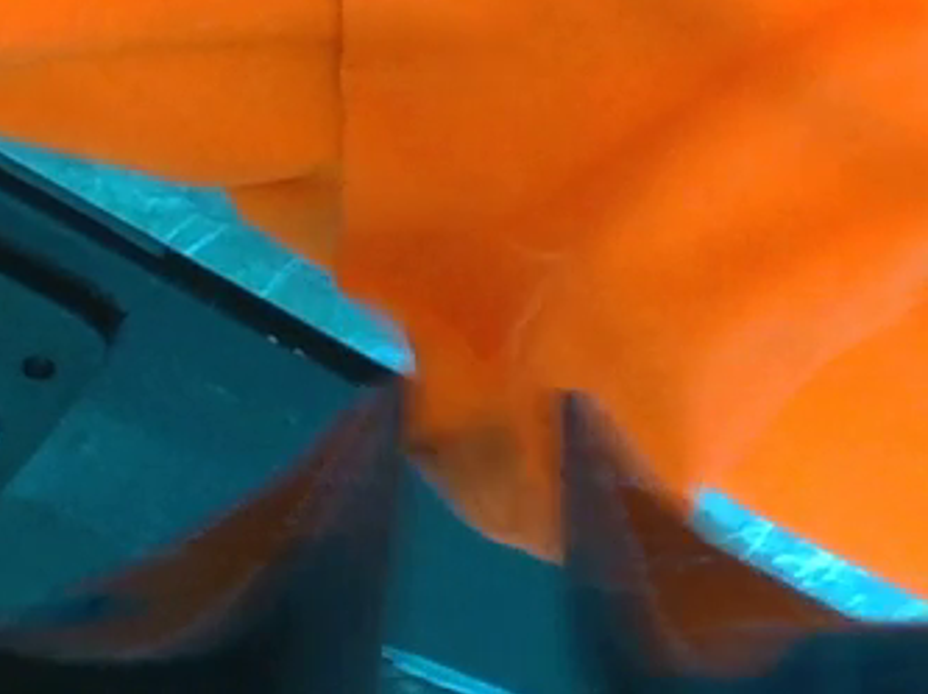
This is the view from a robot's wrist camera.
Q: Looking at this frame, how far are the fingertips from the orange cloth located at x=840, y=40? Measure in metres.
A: 0.098
